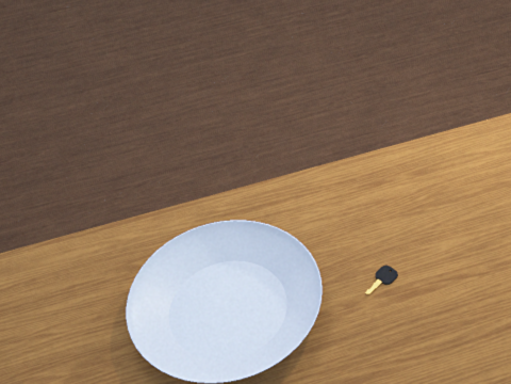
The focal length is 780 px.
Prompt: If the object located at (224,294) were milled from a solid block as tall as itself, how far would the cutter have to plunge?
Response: 3.1 cm.

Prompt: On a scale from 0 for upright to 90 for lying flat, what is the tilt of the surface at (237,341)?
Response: 90 deg.

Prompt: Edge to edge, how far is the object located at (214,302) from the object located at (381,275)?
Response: 6.5 cm.

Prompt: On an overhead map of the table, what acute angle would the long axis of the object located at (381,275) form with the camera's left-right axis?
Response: 43 deg.

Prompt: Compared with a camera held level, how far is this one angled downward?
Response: 46 deg.

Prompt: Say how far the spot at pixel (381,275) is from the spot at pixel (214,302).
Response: 23.0 cm.

